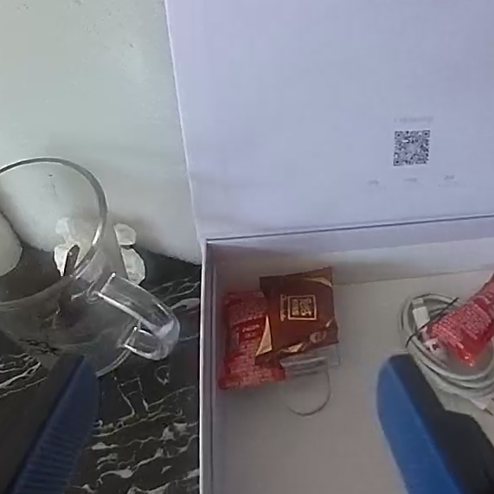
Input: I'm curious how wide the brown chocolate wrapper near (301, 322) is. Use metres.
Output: It's about 0.036 m across.
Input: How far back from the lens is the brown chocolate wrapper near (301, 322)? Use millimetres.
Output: I'd say 271 mm.
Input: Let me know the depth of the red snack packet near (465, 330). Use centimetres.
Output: About 27.1 cm.
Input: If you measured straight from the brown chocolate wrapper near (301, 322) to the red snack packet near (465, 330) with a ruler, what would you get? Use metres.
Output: It comes to 0.093 m.
